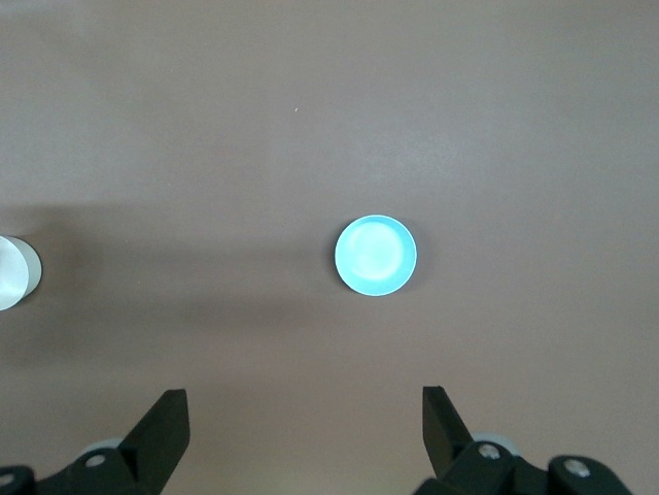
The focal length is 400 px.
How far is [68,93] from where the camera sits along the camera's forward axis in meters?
0.609

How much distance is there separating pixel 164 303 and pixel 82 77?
371 millimetres

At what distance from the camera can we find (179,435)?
142 mm

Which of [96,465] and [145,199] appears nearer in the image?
[96,465]

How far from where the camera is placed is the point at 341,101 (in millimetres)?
600

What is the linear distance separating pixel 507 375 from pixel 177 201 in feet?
1.975

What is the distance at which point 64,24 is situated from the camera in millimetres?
596

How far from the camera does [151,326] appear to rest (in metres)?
0.655

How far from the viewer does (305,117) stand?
0.604 metres

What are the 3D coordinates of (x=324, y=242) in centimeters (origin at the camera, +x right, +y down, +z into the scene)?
(-1.1, -1.0, 62.9)

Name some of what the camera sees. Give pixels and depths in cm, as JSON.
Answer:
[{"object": "blue bowl", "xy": [375, 256], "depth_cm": 62.2}, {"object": "pale bowl", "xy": [12, 272], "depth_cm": 59.3}]

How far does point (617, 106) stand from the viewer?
59.0cm

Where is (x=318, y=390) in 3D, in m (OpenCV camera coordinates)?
(-0.022, 0.235, 0.663)

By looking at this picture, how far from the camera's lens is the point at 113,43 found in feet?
1.961

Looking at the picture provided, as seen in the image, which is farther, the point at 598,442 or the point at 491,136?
the point at 598,442

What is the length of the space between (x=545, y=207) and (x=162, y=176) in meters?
0.598

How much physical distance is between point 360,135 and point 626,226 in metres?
0.436
